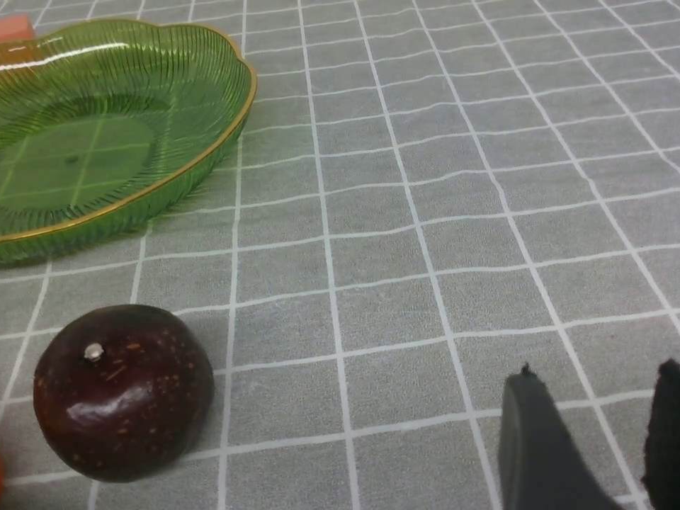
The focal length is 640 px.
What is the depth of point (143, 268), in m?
0.340
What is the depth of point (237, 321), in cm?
30.4
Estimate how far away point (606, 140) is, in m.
0.384
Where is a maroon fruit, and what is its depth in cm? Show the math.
Position in the image: (123, 389)
Edges: (79, 317), (166, 465)
Span in pixels = √((166 − 79)² + (465 − 317)²) = 172 px
Physical span ≈ 6.4 cm
Depth = focal length × physical span / span in pixels = 640 × 6.4 / 172 = 23.8 cm
